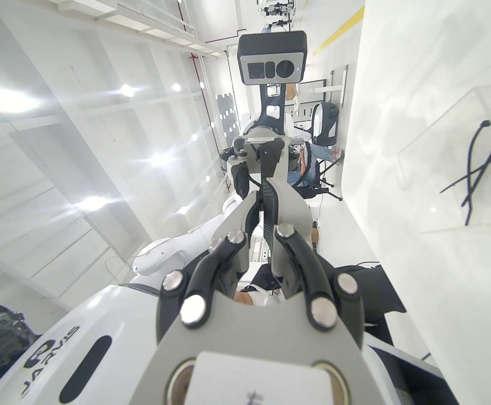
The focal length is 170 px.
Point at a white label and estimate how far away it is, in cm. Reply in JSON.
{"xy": [222, 379], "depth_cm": 4.4}
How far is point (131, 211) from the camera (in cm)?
364.1
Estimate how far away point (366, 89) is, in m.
0.337
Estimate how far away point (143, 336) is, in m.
0.305
